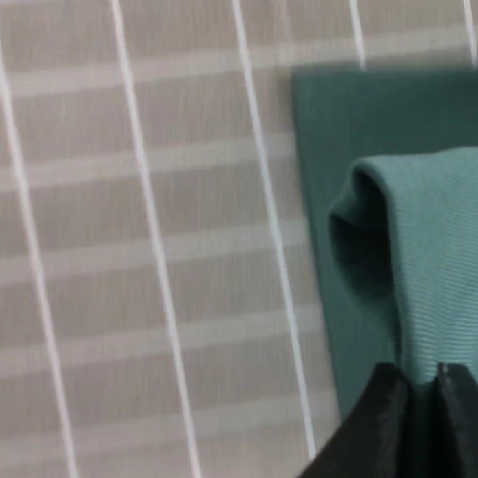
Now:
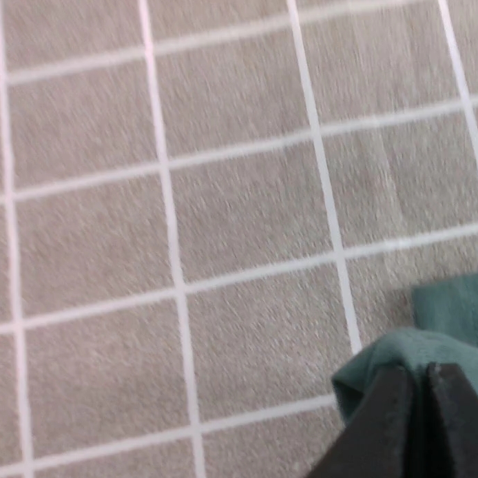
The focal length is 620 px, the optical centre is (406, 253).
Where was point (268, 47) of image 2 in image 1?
out of view
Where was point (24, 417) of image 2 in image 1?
[11, 110]
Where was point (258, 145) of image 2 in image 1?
out of view
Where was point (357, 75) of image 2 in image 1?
out of view
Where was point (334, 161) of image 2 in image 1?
out of view
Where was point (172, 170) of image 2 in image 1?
out of view
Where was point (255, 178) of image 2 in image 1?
out of view
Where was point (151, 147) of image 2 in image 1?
out of view
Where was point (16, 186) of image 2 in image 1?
out of view
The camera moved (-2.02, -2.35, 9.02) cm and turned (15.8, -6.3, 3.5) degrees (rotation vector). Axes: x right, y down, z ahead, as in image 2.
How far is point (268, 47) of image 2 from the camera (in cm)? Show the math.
Same point in image 1: out of view, so can't triangulate
Depth ≈ 20.6 cm
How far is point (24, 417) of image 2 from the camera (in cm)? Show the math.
Same point in image 1: (11, 110)
Lens distortion: small
Corrected for the turn = (11, 110) rotated by (-15.8, 6.3, -3.5) degrees = (105, 307)
Disparity in y = 307 - 417 = -110 px
Pixels from centre = 307 - 253 = 54 px
Depth = (focal length · move down - pixels from centre · move ahead) / disparity = (620 · (-2.35) - 54 · 9.02) / (-110) = (-1457 - 487.08) / (-110) = -1944.08 / (-110) = 17.7 cm
